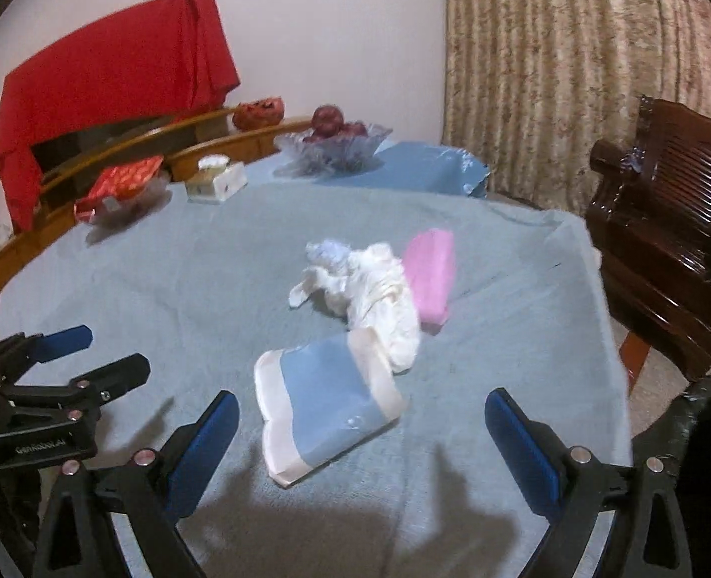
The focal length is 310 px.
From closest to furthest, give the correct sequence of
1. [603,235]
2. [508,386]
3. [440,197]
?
[508,386] → [440,197] → [603,235]

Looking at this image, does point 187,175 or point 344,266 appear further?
point 187,175

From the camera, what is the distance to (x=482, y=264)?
297mm

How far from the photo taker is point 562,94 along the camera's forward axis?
134.1 centimetres

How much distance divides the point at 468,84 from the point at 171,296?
2.511 metres

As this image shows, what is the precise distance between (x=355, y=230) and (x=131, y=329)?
286mm

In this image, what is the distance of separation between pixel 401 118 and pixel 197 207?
1984 millimetres

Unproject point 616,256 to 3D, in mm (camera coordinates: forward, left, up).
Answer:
(843, -979, 138)

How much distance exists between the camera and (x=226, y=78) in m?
1.047

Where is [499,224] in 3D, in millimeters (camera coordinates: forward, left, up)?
(352, -181, 83)

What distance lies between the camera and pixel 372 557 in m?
0.104

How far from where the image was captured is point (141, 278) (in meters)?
0.341

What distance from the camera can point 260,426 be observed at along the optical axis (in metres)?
0.172

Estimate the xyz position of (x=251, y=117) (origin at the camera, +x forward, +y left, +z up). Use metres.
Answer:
(1.219, 0.484, 0.807)

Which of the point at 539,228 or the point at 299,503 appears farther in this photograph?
the point at 539,228

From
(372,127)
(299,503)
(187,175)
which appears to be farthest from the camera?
(187,175)

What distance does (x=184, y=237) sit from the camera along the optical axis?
43.2 centimetres

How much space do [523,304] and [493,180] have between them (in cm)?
222.5

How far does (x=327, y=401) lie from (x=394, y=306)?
0.252 feet

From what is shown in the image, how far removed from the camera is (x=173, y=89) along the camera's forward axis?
0.947m

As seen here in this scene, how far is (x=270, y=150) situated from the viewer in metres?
1.282

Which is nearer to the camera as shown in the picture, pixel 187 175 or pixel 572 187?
pixel 187 175

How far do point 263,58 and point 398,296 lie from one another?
6.014 feet
